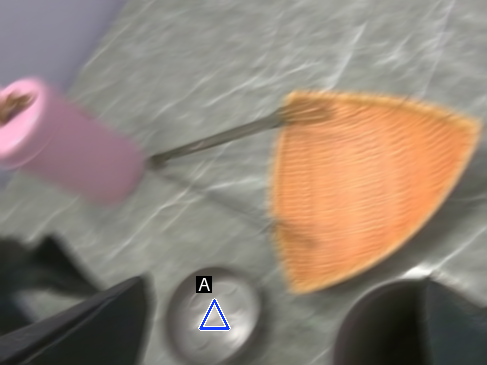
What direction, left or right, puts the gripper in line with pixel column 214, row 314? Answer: left
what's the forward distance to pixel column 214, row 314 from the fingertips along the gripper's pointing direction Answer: 184 mm
